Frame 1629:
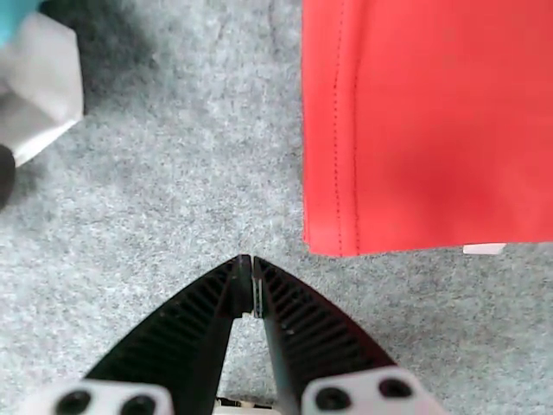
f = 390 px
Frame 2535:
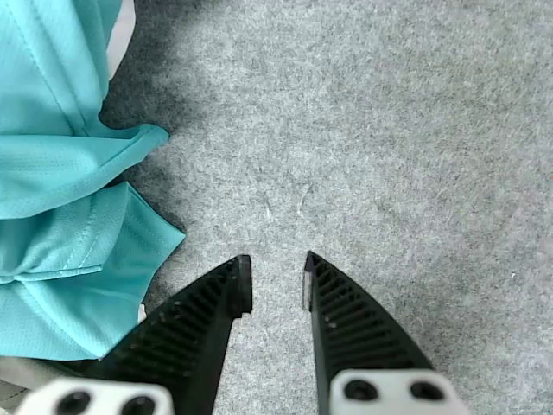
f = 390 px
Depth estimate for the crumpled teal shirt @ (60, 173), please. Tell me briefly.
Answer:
The crumpled teal shirt @ (60, 173) sits about 156 mm away.
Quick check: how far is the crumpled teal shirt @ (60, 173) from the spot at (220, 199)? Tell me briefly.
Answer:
About 92 mm.
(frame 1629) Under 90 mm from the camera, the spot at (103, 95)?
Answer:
no
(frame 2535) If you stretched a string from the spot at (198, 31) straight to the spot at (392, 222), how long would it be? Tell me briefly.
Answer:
My estimate is 153 mm.
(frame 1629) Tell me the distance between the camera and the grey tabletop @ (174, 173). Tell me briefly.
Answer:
The grey tabletop @ (174, 173) sits about 152 mm away.
